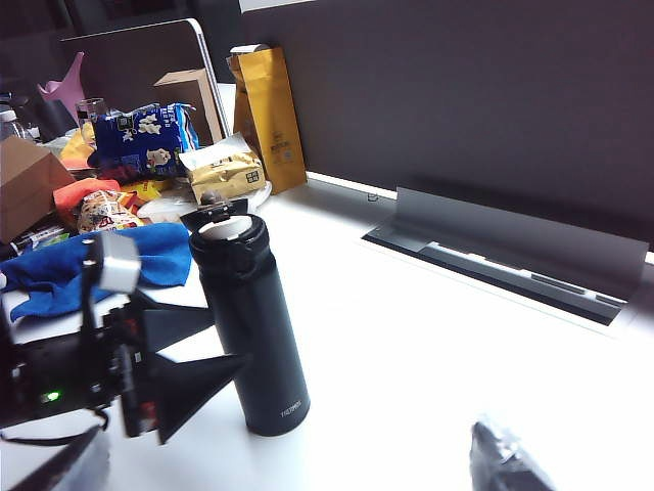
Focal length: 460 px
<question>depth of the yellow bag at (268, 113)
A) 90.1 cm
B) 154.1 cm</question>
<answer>A</answer>
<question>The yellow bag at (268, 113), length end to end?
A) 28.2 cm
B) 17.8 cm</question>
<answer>A</answer>
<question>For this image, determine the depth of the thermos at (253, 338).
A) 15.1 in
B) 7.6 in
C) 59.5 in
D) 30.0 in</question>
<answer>A</answer>
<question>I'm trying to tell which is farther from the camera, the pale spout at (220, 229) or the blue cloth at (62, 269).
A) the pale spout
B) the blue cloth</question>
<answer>B</answer>
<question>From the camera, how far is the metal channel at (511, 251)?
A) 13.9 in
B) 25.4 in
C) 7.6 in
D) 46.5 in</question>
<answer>B</answer>
